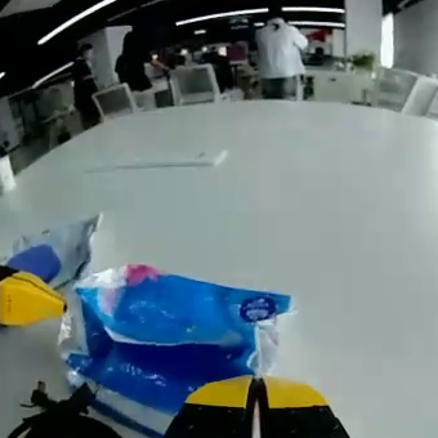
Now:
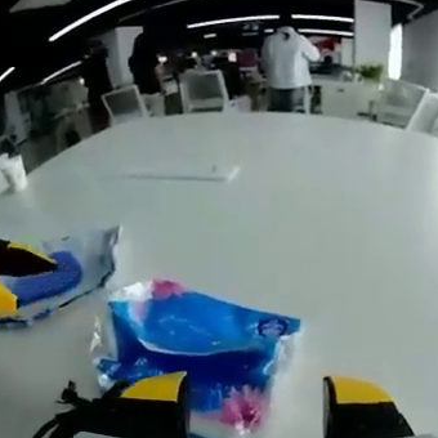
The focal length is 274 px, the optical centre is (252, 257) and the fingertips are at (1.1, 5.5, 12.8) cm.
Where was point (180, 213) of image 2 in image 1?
[164, 198]
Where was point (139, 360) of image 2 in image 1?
[111, 353]
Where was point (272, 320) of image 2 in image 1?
[257, 299]
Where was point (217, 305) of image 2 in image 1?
[196, 287]
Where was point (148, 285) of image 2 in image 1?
[122, 271]
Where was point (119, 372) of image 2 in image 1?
[90, 368]
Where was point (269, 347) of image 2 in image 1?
[250, 334]
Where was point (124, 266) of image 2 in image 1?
[100, 254]
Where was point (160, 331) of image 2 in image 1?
[130, 319]
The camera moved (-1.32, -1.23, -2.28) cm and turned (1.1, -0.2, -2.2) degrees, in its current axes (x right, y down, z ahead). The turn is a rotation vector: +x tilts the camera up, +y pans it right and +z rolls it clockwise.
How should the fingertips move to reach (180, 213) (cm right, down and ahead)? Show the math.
In image 1: (164, 198)
Lens distortion: too large to triangulate
Estimated depth ~ 34.6 cm
Right of the camera ~ -9.3 cm
Down from the camera ~ -5.8 cm
Offset = (right, down, depth) - fingertips = (-9.3, -5.8, 34.6) - (1.1, 5.5, 12.8) = (-10.4, -11.3, 21.8) cm
Is that point where the fingertips would close? no
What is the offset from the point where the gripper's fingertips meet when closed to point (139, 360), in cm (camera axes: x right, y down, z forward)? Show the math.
In image 1: (111, 353)
Lens distortion: too large to triangulate
Estimated depth ~ 17.0 cm
Right of the camera ~ -7.9 cm
Down from the camera ~ 7.2 cm
Offset = (right, down, depth) - fingertips = (-7.9, 7.2, 17.0) - (1.1, 5.5, 12.8) = (-9.0, 1.7, 4.2) cm
Is that point where the fingertips would close? no
